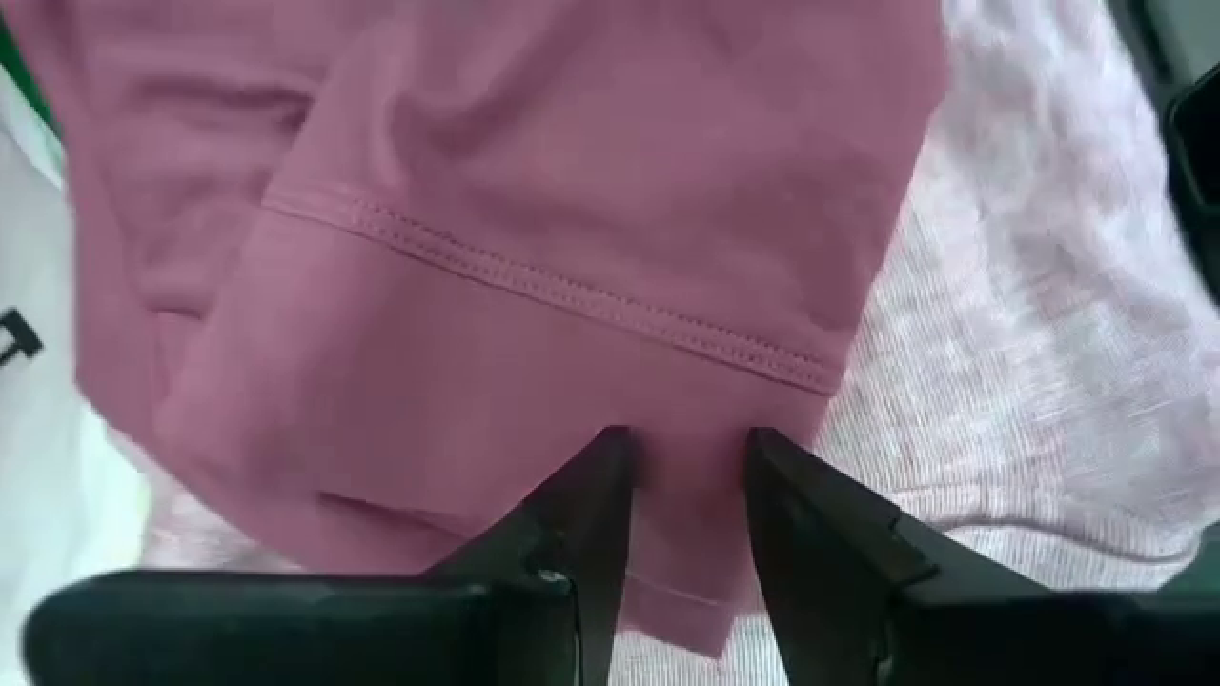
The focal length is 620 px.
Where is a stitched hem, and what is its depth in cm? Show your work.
Position in the image: (315, 201)
Edge pixels: (273, 188), (835, 383)
Apparent size = sqrt((835 - 273)**2 + (383 - 188)**2) = 595 px
True size ~ 10.1 cm
Distance from the camera = focal length * true size / apparent size = 620 * 10.1 / 595 = 10.5 cm
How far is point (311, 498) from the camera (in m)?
0.109
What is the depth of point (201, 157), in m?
0.128
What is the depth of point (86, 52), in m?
0.147
